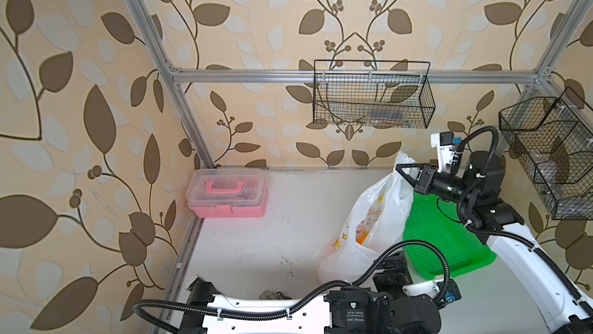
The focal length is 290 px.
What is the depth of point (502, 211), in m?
0.556
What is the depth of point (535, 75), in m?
0.929
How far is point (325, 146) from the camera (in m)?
1.185
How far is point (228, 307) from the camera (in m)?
0.415
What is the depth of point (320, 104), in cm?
104.7
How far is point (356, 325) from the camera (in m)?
0.408
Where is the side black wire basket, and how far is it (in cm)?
(580, 168), 74.6 cm
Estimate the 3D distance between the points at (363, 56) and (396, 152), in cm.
43.0
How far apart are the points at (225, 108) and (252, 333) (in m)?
0.882
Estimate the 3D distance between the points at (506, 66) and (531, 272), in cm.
75.9
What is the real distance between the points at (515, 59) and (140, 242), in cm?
127.4
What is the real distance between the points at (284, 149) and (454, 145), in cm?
73.2
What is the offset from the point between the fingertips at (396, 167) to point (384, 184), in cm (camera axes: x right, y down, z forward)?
-2.7, 4.2, 1.5
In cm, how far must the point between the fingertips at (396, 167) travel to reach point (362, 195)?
10.8
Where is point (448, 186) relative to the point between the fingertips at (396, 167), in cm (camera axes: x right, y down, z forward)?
9.5, 5.1, -8.8
